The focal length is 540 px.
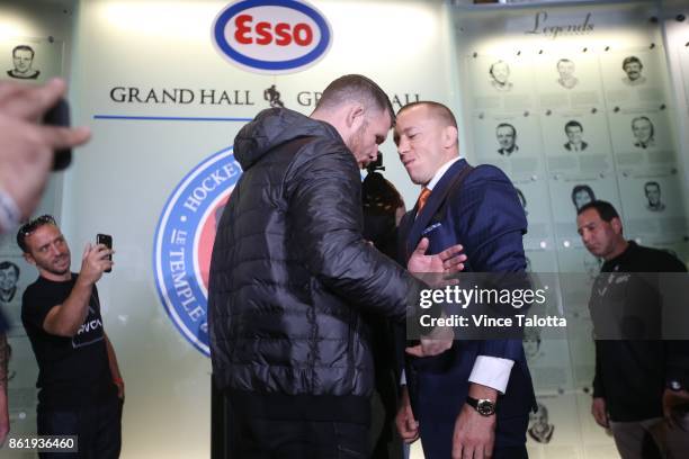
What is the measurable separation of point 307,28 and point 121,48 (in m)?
1.12

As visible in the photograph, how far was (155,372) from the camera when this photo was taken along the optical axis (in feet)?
9.54

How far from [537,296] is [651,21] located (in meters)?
2.78

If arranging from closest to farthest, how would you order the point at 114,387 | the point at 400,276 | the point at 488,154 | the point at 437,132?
the point at 400,276 → the point at 437,132 → the point at 114,387 → the point at 488,154

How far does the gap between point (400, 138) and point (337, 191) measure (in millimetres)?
752

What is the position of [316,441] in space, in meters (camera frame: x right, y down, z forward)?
(-0.06, 0.49, 1.26)

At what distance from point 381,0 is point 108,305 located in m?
2.46

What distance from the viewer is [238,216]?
1.45m

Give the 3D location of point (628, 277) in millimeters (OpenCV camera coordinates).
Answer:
(1519, 256, 2902)

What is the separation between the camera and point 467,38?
3.54 metres

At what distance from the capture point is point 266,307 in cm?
132

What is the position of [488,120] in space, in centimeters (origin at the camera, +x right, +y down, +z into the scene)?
(91, -69, 343)

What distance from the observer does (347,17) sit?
11.3 feet

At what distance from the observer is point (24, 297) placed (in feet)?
8.41

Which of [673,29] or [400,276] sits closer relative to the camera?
[400,276]

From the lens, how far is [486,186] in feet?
5.16

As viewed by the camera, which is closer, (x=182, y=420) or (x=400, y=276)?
(x=400, y=276)

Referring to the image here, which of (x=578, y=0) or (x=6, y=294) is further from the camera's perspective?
(x=578, y=0)

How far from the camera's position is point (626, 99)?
3.46 m

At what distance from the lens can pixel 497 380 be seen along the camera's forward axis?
142 cm

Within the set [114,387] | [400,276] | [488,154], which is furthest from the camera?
[488,154]

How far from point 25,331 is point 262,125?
2.18 meters

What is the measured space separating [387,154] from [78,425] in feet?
7.10
